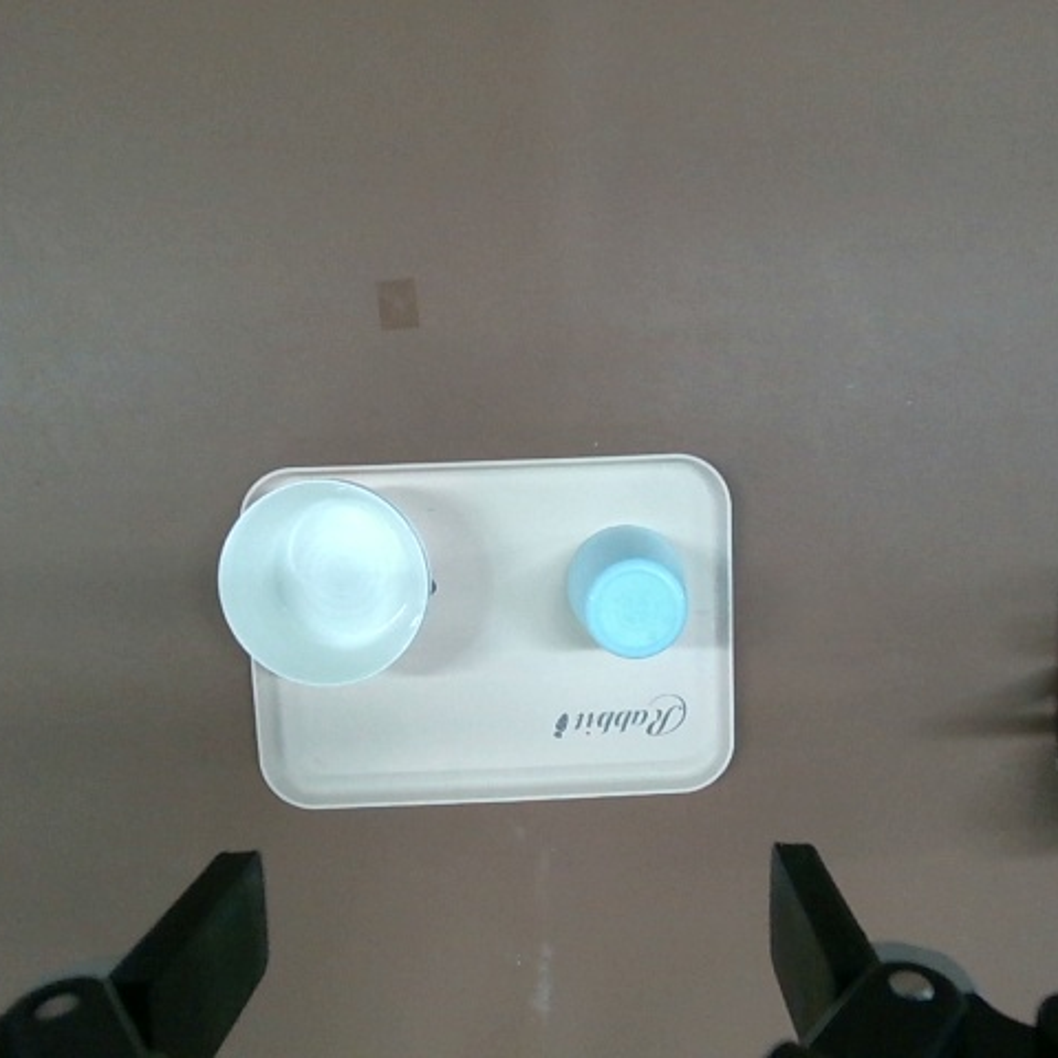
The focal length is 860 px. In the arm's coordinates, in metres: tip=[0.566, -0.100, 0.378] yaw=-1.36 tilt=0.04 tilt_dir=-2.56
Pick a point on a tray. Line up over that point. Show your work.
Tray: pixel (503, 706)
Where the gripper would land: (550, 558)
Gap right in the picture ≈ -0.033 m
Gap up in the picture ≈ -0.096 m
Picture right, in the arm's axes = (cos(yaw), sin(yaw)) = (cos(-1.36), sin(-1.36)) = (0.209, -0.978)
Picture up, in the arm's axes = (-sin(yaw), cos(yaw)) = (0.978, 0.209)
Move = gap right · picture right + gap up · picture up = -0.033 · (0.209, -0.978) + (-0.096) · (0.978, 0.209) = (-0.101, 0.012) m
Goal = tip + move = (0.566, -0.100) + (-0.101, 0.012) = (0.465, -0.088) m
Distance to move = √((-0.101)² + 0.012²) = 0.102 m
Already lined up (within 0.02 m)? 0.102 ≥ 0.02, so no
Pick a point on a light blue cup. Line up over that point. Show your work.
Light blue cup: pixel (624, 571)
Where the gripper would land: (550, 558)
Gap right in the picture ≈ 0.039 m
Gap up in the picture ≈ 0.009 m
Picture right, in the arm's axes = (cos(yaw), sin(yaw)) = (cos(-1.36), sin(-1.36)) = (0.209, -0.978)
Picture up, in the arm's axes = (-sin(yaw), cos(yaw)) = (0.978, 0.209)
Move = gap right · picture right + gap up · picture up = 0.039 · (0.209, -0.978) + 0.009 · (0.978, 0.209) = (0.017, -0.036) m
Goal = tip + move = (0.566, -0.100) + (0.017, -0.036) = (0.583, -0.136) m
Distance to move = √(0.017² + (-0.036)²) = 0.040 m
Already lined up (within 0.02 m)? 0.040 ≥ 0.02, so no
